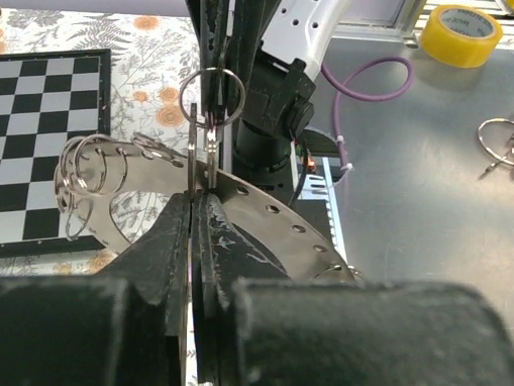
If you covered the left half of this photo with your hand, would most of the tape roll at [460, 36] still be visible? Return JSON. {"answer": "yes"}
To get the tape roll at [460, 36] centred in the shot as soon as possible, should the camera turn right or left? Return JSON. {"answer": "right"}
